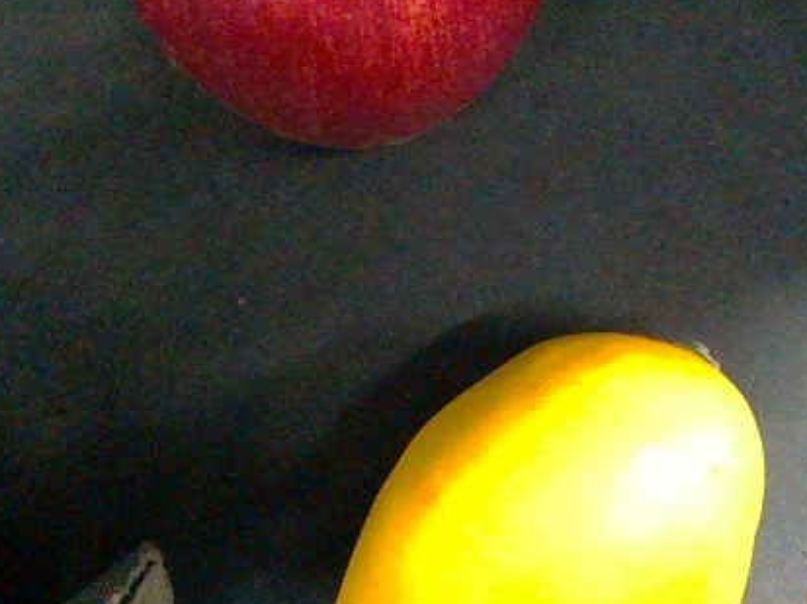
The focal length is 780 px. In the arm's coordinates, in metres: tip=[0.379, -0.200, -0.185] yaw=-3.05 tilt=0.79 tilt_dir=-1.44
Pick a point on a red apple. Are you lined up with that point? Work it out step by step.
Red apple: at (337, 8)
Where the gripper would land if lowered vertically: (468, 566)
Offset right in the picture ≈ -0.021 m
Offset up in the picture ≈ 0.085 m
Picture right, in the arm's axes = (cos(yaw), sin(yaw)) = (cos(-3.05), sin(-3.05)) = (-0.996, -0.091)
Picture up, in the arm's axes = (-sin(yaw), cos(yaw)) = (0.091, -0.996)
Move = offset right * picture right + offset up * picture up = -0.021 * (-0.996, -0.091) + 0.085 * (0.091, -0.996) = (0.029, -0.083) m
New position = tip + move = (0.379, -0.200) + (0.029, -0.083) = (0.408, -0.283) m
Length of the move = sqrt(0.029^2 + (-0.083)^2) = 0.088 m
Lined up (within 0.02 m)? 0.088 >= 0.02, so no
